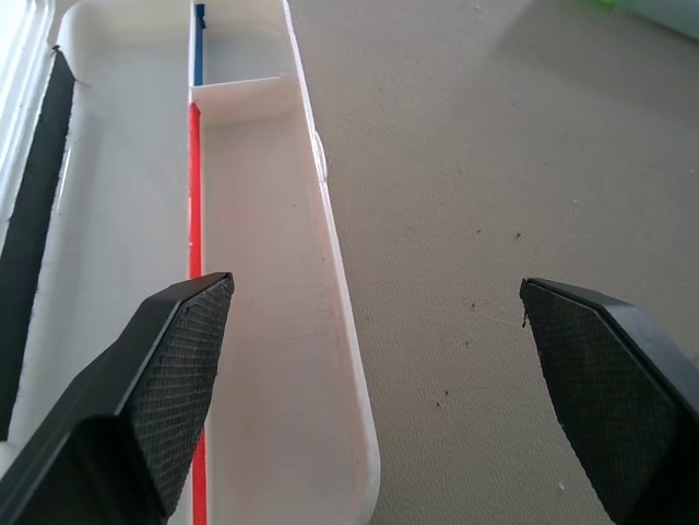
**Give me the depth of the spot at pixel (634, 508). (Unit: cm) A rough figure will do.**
Roughly 6cm from the viewpoint.

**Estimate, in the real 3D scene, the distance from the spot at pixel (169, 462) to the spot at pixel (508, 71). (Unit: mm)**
~220mm

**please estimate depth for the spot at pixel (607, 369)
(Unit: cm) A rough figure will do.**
It's roughly 7cm from the lens.

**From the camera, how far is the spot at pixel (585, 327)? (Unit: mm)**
About 77mm.

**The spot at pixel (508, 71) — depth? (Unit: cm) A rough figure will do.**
Somewhere near 21cm.

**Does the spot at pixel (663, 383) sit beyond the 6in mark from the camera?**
No

